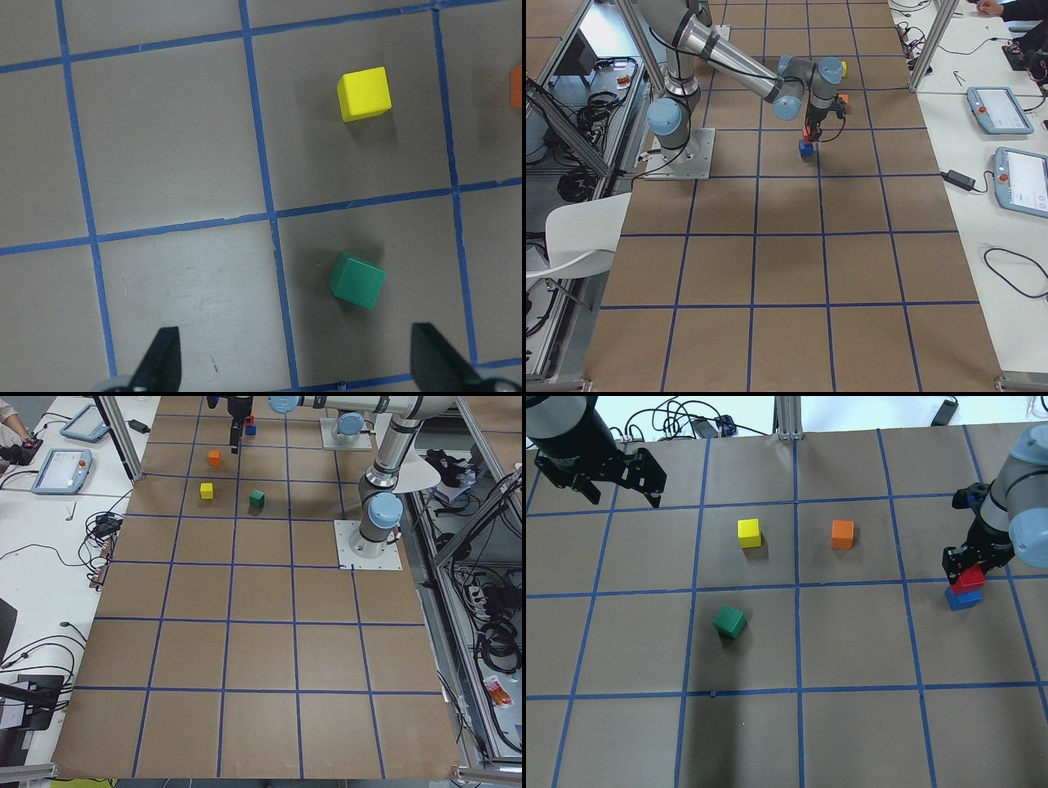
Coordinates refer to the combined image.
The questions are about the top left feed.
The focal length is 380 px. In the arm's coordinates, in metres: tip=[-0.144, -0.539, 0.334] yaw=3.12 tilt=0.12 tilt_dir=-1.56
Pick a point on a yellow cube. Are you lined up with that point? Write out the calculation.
Yellow cube: at (364, 93)
Going straight down, the gripper lands at: (276, 243)
Offset right in the image ≈ 0.104 m
Offset up in the image ≈ 0.178 m
Image right, in the arm's axes = (cos(yaw), sin(yaw)) = (cos(3.12), sin(3.12)) = (-1.000, 0.022)
Image up, in the arm's axes = (-sin(yaw), cos(yaw)) = (-0.022, -1.000)
Move = offset right · image right + offset up · image up = 0.104 · (-1.000, 0.022) + 0.178 · (-0.022, -1.000) = (-0.108, -0.176) m
Goal = tip + move = (-0.144, -0.539) + (-0.108, -0.176) = (-0.252, -0.715) m
Length of the move = √((-0.108)² + (-0.176)²) = 0.206 m
Lined up (within 0.02 m)? 0.206 ≥ 0.02, so no
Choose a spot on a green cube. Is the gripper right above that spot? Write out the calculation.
Green cube: at (358, 280)
Going straight down, the gripper lands at: (276, 243)
Offset right in the image ≈ 0.094 m
Offset up in the image ≈ -0.040 m
Image right, in the arm's axes = (cos(yaw), sin(yaw)) = (cos(3.12), sin(3.12)) = (-1.000, 0.022)
Image up, in the arm's axes = (-sin(yaw), cos(yaw)) = (-0.022, -1.000)
Move = offset right · image right + offset up · image up = 0.094 · (-1.000, 0.022) + (-0.040) · (-0.022, -1.000) = (-0.093, 0.042) m
Goal = tip + move = (-0.144, -0.539) + (-0.093, 0.042) = (-0.237, -0.497) m
Length of the move = √((-0.093)² + 0.042²) = 0.102 m
Lined up (within 0.02 m)? 0.102 ≥ 0.02, so no
